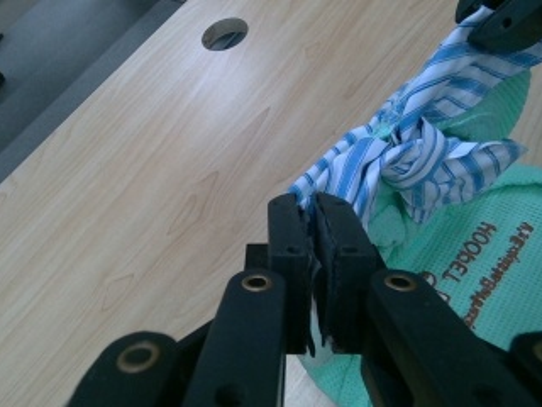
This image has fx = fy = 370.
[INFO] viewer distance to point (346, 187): 94 millimeters
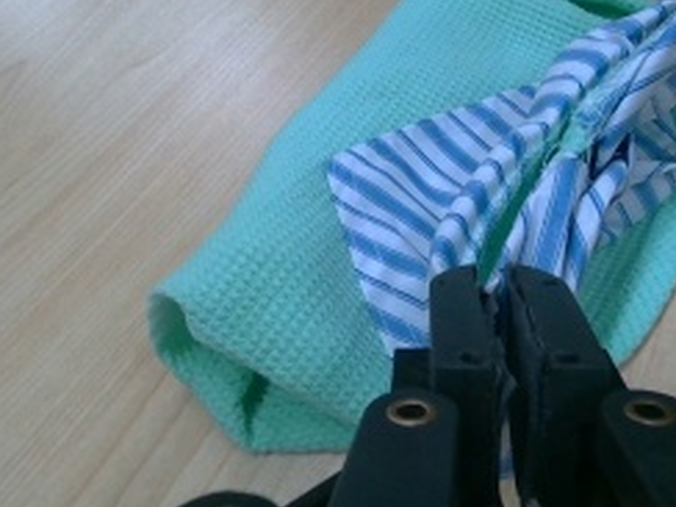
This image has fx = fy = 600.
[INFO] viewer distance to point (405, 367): 87 millimeters
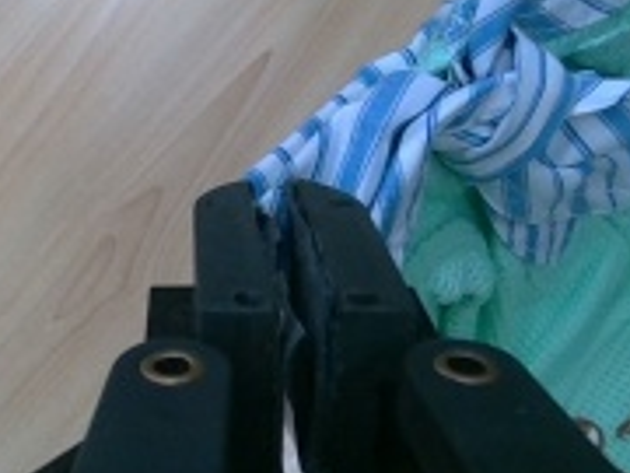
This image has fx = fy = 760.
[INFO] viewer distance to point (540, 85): 109 millimeters
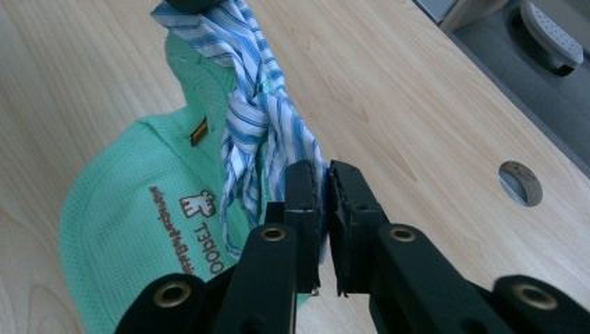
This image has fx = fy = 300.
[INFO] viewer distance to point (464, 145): 300 millimeters
